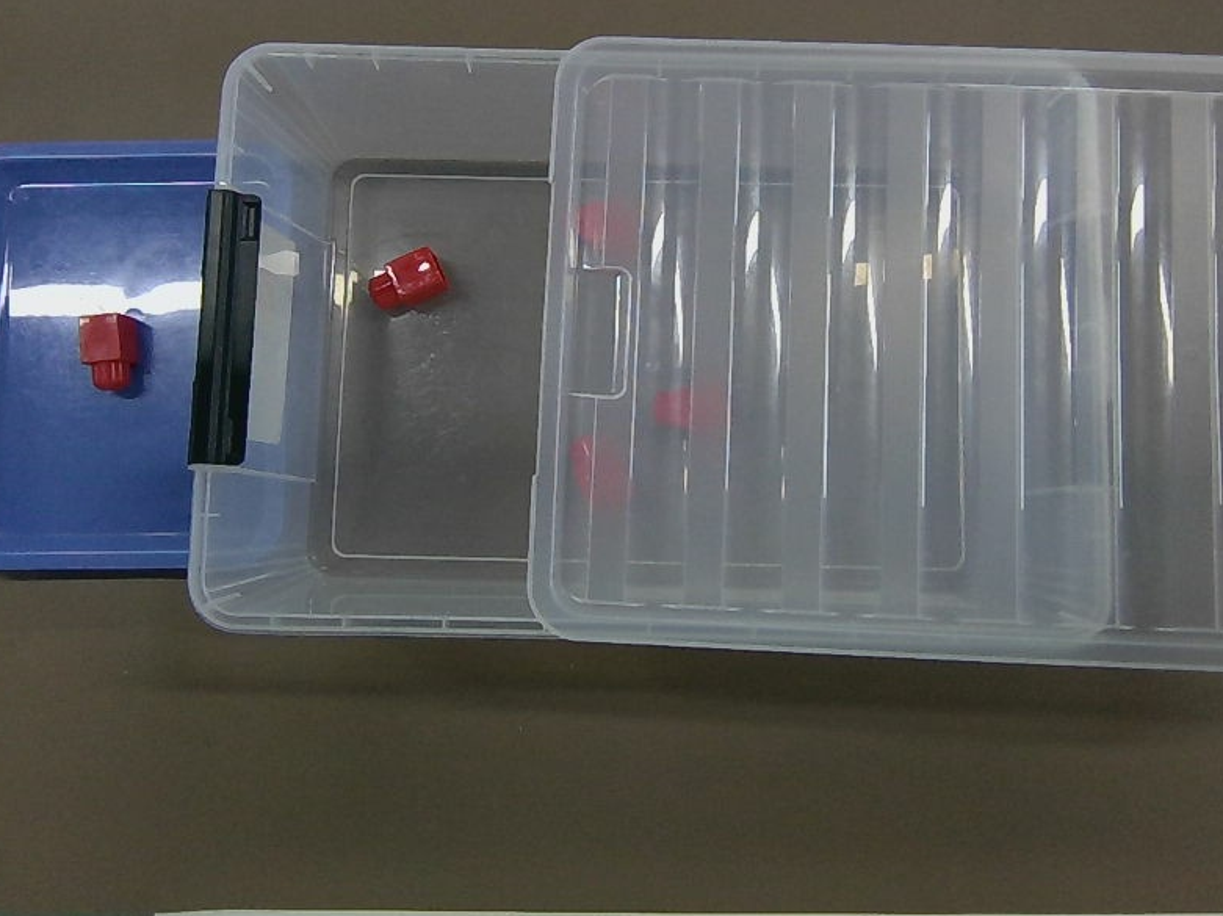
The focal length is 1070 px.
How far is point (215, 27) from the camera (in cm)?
88.6
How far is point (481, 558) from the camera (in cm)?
84.1
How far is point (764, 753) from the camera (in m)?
0.823
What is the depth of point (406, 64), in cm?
88.2
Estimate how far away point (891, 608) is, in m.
0.662
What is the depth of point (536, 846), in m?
0.816
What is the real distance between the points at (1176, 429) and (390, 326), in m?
0.571
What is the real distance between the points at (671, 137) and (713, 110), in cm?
13.6
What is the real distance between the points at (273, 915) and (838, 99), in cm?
72.4
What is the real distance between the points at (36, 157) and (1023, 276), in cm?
74.2
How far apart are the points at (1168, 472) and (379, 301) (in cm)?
57.6
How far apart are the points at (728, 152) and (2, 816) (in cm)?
73.3
